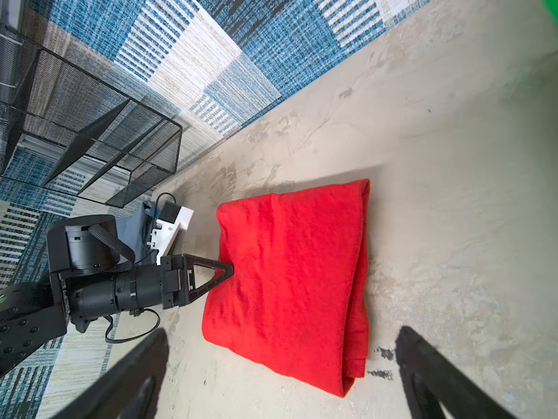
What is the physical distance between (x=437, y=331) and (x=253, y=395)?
23.7 cm

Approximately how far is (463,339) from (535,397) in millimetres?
45

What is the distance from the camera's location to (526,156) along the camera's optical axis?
0.656 feet

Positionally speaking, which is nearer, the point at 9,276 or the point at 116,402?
the point at 116,402

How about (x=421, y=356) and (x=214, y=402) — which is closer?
(x=421, y=356)

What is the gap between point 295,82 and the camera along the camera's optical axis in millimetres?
464

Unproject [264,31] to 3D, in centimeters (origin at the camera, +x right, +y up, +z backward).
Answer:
(-2.5, 27.8, -39.1)

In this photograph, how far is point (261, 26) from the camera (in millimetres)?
382

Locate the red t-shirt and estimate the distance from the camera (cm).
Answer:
(290, 276), 29.3 cm

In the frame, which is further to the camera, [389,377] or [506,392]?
[389,377]

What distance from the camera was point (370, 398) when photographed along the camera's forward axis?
222mm

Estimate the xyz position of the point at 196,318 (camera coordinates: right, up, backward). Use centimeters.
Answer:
(-15.2, -18.9, -43.7)

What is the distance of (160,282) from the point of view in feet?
1.04

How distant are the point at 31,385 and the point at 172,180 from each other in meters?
0.58

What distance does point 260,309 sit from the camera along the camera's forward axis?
0.31m

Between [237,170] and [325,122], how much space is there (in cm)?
21.5

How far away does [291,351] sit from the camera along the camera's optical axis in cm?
26.3

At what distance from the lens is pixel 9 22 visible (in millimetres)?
359
